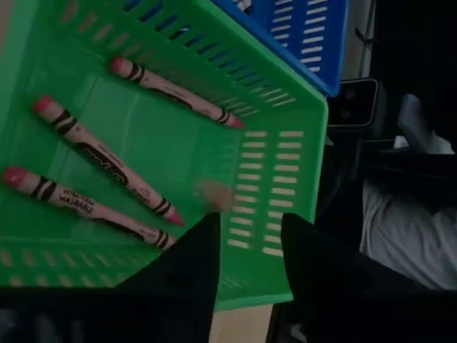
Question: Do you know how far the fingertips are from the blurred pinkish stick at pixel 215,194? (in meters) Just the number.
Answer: 0.08

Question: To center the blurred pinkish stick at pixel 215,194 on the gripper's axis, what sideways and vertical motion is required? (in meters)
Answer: left: 0.02, down: 0.02

